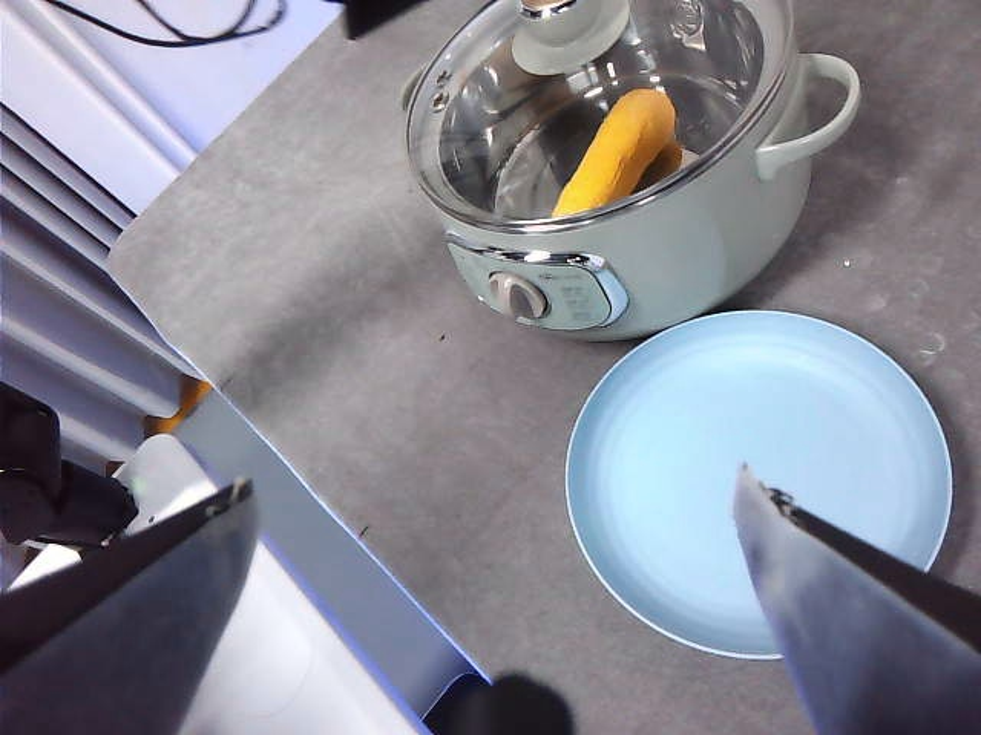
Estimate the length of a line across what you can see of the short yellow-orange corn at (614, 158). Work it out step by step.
Physical span ≈ 4.1 cm
Endpoints: (592, 143), (642, 178)
Span in the image = √((642 - 592)² + (178 - 143)²) = 61 px
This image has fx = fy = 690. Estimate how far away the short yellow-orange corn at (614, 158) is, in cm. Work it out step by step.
Distance = focal length × physical span / span in the image = 690 × 4.1 / 61 = 46.4 cm
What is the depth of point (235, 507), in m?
0.117
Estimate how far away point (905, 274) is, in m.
0.430
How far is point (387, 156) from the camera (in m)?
0.692
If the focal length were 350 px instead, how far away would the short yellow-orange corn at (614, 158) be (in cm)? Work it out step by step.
Distance = focal length × physical span / span in the image = 350 × 4.1 / 61 = 23.5 cm
